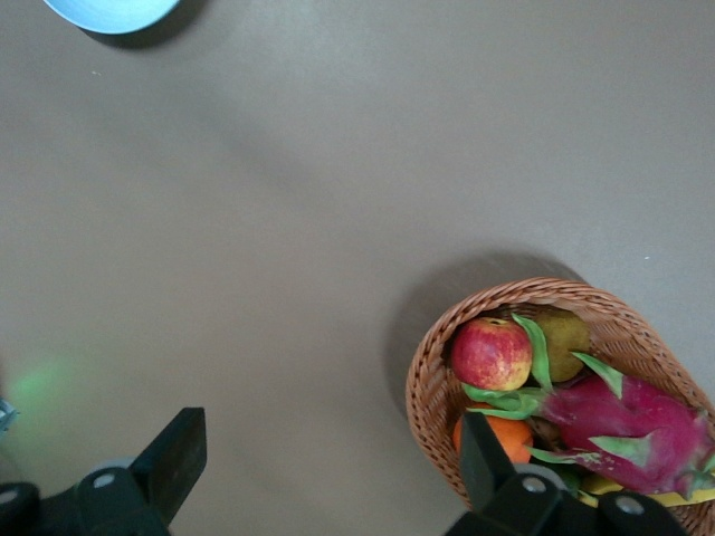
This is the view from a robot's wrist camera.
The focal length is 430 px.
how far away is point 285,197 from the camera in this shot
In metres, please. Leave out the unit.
0.464
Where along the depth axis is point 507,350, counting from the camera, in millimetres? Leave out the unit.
384
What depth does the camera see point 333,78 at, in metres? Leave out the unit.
0.430
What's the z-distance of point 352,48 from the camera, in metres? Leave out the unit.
0.421
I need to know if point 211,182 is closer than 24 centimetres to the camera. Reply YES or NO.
NO
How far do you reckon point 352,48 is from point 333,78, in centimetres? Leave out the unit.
3.3
